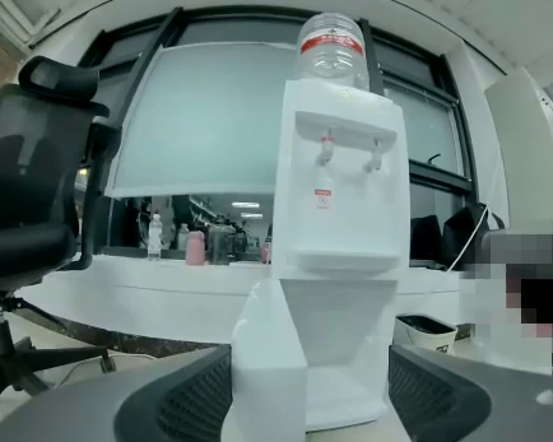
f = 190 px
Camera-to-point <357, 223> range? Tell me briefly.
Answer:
Around 385 millimeters.
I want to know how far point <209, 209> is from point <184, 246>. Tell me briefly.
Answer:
Roughly 262 millimeters.
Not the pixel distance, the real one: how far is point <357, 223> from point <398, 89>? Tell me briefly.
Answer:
Around 1565 millimeters.
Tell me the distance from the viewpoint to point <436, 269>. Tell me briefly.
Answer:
Close to 868 millimeters.
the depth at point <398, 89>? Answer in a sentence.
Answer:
It's roughly 1238 millimeters from the lens.
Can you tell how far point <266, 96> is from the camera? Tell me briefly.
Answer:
1175 millimeters, roughly.
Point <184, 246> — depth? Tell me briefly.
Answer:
Depth: 1091 millimeters.
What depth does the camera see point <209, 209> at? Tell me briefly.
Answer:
Depth: 1100 millimeters.
